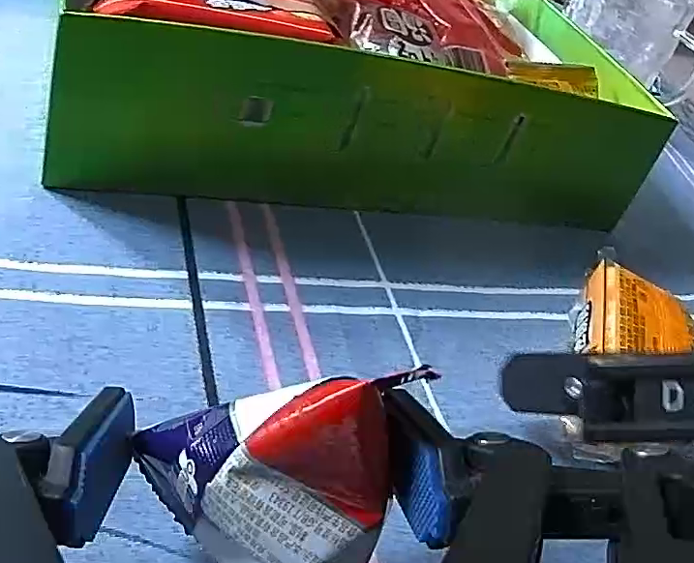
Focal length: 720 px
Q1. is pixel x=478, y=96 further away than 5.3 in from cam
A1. Yep

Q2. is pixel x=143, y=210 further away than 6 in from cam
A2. Yep

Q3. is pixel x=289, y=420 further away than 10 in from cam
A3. Nope

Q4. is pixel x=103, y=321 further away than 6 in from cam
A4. Yep

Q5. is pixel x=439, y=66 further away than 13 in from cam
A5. Nope

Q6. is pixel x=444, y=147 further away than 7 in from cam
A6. Yep

